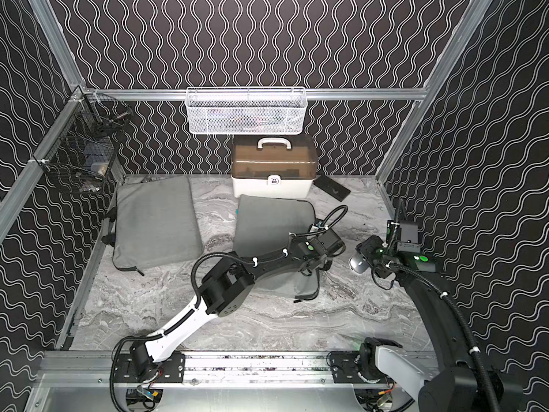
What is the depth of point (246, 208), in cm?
108.2
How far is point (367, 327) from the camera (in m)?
0.831
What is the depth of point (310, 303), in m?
0.881
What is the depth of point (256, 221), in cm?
103.5
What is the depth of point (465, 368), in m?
0.402
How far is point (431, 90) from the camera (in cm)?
92.4
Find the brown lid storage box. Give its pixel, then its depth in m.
(270, 165), 0.982 m
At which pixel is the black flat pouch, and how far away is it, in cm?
(333, 189), 115.5 cm
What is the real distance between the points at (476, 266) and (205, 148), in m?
0.985
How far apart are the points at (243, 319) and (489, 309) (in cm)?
65.7
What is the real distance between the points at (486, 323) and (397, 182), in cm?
60.1
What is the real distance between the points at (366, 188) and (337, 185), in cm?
14.1
